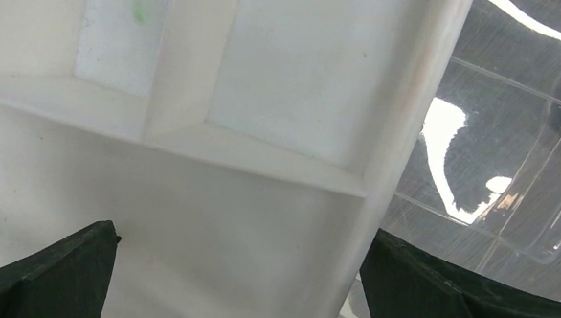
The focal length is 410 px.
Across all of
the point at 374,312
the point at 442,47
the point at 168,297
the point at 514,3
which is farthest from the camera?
the point at 514,3

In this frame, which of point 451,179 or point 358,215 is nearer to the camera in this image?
point 358,215

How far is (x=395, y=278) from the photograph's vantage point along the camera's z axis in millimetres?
112

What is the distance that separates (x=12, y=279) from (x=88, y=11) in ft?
0.335

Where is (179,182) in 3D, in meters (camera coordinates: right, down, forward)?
(-0.036, 0.008, 0.142)

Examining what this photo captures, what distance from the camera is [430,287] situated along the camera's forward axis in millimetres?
93

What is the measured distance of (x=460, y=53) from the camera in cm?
31.0

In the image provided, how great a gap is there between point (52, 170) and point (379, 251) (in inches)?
4.85

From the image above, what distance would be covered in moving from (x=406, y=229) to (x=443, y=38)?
0.261 metres

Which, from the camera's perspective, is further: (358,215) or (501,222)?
(501,222)

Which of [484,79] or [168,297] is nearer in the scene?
[168,297]

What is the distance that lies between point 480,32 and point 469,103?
0.049 meters

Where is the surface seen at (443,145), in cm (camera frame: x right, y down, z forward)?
(12.1, -1.0, 32.2)

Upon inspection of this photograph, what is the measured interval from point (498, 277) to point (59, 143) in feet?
1.080

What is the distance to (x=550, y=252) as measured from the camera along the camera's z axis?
1.071ft

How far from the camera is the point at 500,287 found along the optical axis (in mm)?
89

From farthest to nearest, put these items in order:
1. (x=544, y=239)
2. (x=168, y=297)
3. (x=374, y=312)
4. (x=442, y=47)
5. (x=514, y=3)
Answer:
(x=544, y=239) > (x=514, y=3) > (x=168, y=297) > (x=374, y=312) > (x=442, y=47)

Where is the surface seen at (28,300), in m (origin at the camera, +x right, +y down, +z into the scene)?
(-0.053, 0.030, 0.081)

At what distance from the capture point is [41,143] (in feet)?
0.496

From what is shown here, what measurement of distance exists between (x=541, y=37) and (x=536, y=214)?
12.6 centimetres

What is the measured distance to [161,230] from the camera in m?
0.146

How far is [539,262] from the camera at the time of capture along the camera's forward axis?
1.079 ft

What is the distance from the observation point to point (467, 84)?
313 millimetres
